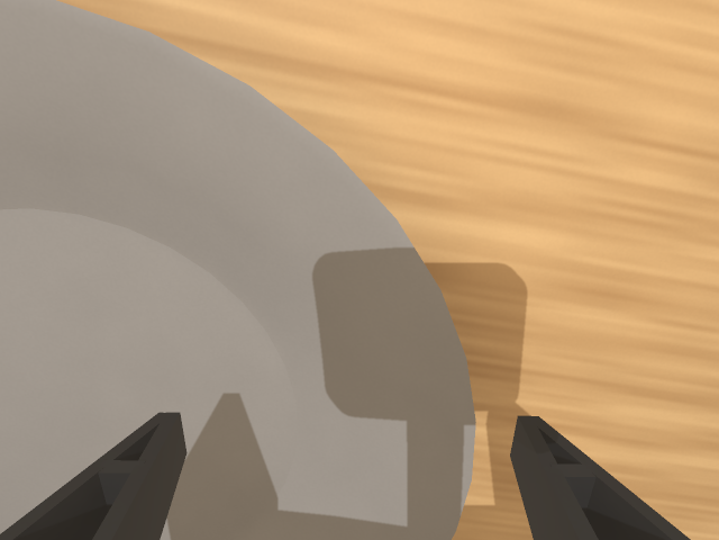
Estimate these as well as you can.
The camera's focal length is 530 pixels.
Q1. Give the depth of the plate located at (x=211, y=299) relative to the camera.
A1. 14.4 cm

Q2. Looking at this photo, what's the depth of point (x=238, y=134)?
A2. 11.1 cm

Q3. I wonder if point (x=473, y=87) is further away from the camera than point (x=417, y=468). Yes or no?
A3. no

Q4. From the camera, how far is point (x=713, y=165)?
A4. 13.6 cm

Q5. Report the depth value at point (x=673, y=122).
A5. 13.2 cm

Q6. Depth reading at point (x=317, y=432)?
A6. 16.1 cm

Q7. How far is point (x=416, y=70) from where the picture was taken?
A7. 12.5 cm

